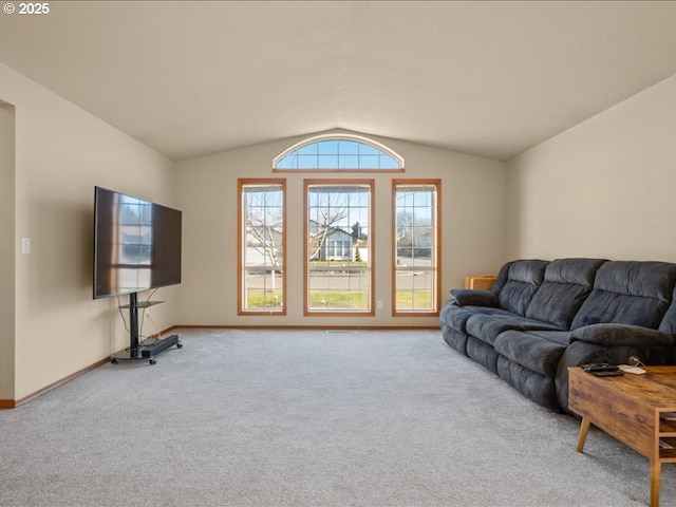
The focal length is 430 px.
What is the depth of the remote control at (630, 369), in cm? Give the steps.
Edges: (618, 368), (646, 371)
Physical size across the view ≈ 15.1 cm
Size in the image = √((646 - 618)² + (371 - 368)²) = 28 px
Distance from the camera = focal length × physical size / size in the image = 430 × 15.1 / 28 = 231.9 cm
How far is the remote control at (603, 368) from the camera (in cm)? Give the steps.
Edges: (584, 368), (619, 367)
Physical size across the view ≈ 19.0 cm
Size in the image = √((619 - 584)² + (368 - 367)²) = 35 px
Distance from the camera = focal length × physical size / size in the image = 430 × 19.0 / 35 = 233.4 cm
